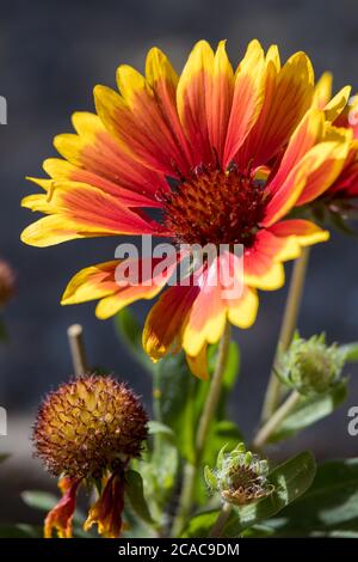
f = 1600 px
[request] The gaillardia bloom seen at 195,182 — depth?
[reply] 39.6 cm.
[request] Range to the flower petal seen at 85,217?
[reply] Roughly 36.3 cm from the viewpoint.
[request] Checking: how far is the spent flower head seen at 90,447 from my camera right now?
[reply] The spent flower head seen at 90,447 sits about 35.6 cm away.
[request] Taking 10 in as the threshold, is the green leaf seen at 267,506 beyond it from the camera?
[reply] yes
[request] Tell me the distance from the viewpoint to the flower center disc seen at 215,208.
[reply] I'd say 38.6 cm.
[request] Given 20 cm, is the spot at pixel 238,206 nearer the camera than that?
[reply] no
